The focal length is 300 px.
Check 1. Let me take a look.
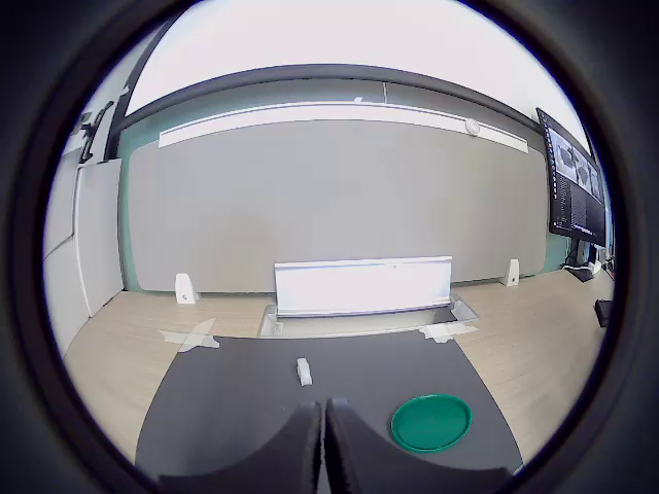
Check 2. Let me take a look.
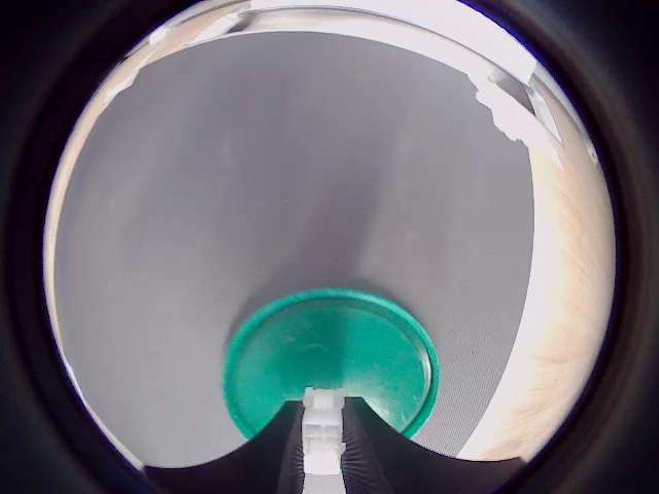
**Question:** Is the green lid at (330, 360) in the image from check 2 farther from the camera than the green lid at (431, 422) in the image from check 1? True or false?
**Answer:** False

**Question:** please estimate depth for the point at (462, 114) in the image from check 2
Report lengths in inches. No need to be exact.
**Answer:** About 5 in

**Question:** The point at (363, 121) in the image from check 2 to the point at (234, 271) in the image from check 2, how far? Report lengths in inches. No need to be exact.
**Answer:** About 3 in

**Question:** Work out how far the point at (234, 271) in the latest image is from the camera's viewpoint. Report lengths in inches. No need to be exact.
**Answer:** About 4 in

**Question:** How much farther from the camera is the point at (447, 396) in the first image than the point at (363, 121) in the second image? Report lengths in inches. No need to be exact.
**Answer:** 5 in

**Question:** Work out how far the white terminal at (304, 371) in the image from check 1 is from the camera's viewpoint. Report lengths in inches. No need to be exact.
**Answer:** About 12 in

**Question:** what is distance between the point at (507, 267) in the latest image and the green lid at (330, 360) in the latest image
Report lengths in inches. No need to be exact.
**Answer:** About 3 in

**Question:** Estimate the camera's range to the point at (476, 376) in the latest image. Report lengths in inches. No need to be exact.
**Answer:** About 4 in

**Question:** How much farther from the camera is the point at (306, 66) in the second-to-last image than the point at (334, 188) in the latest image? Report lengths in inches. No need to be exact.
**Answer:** 12 in

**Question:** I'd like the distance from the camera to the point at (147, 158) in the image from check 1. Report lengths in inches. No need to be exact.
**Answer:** About 16 in

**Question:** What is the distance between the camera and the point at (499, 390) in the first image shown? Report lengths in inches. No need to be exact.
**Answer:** About 9 in

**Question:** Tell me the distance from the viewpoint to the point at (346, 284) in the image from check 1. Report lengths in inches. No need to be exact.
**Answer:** About 19 in

